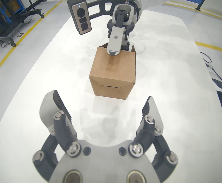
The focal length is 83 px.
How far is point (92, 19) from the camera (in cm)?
37.7
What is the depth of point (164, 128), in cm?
18.2
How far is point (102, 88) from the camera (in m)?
0.178
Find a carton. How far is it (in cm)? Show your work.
Position in the image: (113, 73)
Edge pixels: (90, 70), (135, 73)
Apparent size = √((135 − 90)² + (73 − 70)²) = 45 px
Real size ≈ 8.2 cm
Depth = focal length × real size / apparent size = 83 × 8.2 / 45 = 15.1 cm
